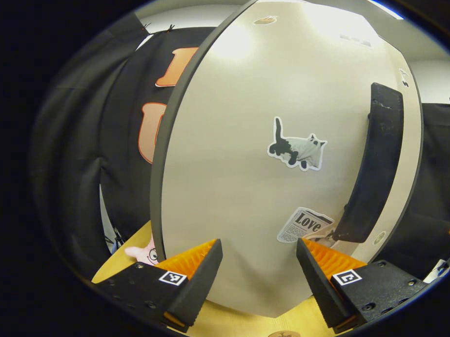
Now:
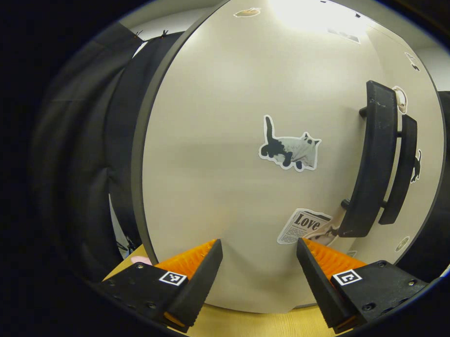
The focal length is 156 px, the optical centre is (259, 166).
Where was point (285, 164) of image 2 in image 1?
[290, 162]
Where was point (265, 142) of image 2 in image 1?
[274, 141]
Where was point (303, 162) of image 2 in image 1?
[308, 162]
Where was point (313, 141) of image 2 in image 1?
[319, 142]
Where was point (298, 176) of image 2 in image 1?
[302, 175]
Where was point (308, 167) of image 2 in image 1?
[312, 167]
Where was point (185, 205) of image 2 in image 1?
[187, 199]
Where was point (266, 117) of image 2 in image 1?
[276, 118]
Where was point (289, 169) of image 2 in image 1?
[294, 168]
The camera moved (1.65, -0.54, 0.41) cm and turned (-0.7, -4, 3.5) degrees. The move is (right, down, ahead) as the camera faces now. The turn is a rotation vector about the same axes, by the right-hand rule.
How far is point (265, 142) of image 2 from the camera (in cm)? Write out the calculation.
Same point in image 1: (274, 141)
Lens distortion: small
Corrected for the turn = (274, 141) rotated by (0.7, 4, -3.5) degrees = (283, 138)
Shift in x = 283 - 265 = 18 px
Pixels from centre = 283 - 259 = 24 px
Depth = (focal length * move right - pixels from centre * move ahead) / shift = (156 * 1.65 - 24 * 0.41) / 18 = (257.4 - 9.84) / 18 = 247.56 / 18 = 13.8 cm
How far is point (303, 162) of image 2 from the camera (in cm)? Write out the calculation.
Same point in image 1: (308, 162)
Lens distortion: small
Corrected for the turn = (308, 162) rotated by (0.7, 4, -3.5) degrees = (320, 157)
Shift in x = 320 - 303 = 17 px
Pixels from centre = 320 - 259 = 61 px
Depth = (focal length * move right - pixels from centre * move ahead) / shift = (156 * 1.65 - 61 * 0.41) / 17 = (257.4 - 25.01) / 17 = 232.39 / 17 = 13.7 cm
